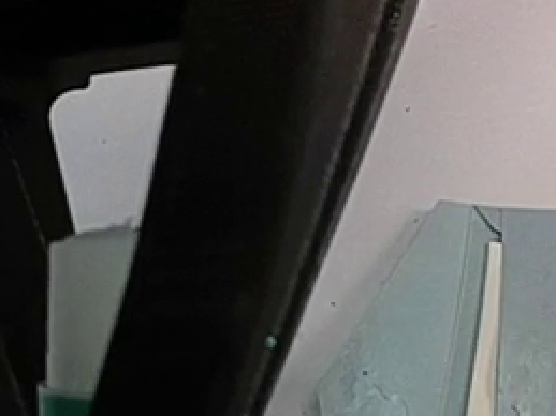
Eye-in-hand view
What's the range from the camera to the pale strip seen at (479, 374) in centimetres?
about 33.4 cm

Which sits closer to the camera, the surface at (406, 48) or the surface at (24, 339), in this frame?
the surface at (24, 339)

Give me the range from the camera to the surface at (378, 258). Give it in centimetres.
about 38.4 cm

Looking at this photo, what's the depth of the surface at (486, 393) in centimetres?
about 32.9 cm

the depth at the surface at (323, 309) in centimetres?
about 38.5 cm

